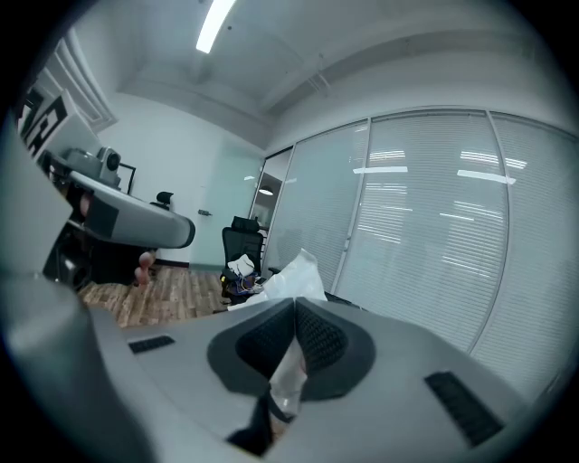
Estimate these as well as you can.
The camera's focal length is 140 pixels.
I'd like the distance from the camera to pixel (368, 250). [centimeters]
roughly 89.5 centimeters
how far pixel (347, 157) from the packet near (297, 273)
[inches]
roughly 53.5 inches
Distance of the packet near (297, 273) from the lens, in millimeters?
roughly 128 millimeters
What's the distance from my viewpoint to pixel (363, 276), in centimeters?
roughly 88.4 centimeters
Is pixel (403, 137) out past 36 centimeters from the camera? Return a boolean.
true
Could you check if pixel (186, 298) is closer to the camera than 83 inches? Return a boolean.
true
